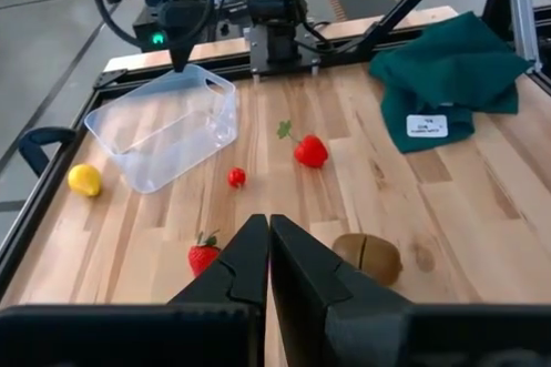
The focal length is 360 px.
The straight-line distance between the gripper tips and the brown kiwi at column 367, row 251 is 25.8 centimetres.
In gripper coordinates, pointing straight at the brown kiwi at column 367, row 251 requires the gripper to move down.
